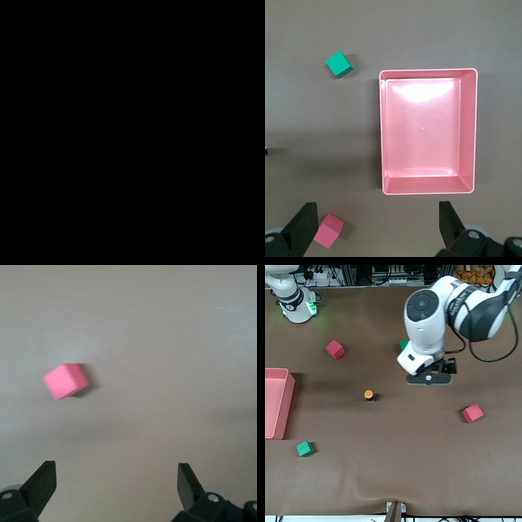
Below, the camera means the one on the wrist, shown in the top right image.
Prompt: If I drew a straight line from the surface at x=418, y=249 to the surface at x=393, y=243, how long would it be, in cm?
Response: About 8.3 centimeters

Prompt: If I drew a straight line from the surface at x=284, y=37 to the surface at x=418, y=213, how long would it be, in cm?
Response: About 66.7 centimeters

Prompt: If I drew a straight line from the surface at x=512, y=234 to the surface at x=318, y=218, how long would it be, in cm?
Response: About 63.0 centimeters

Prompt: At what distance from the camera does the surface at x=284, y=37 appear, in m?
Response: About 0.593 meters

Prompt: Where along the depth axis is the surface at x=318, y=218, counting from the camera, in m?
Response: About 0.666 meters

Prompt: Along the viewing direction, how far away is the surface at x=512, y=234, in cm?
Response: About 66.5 centimeters

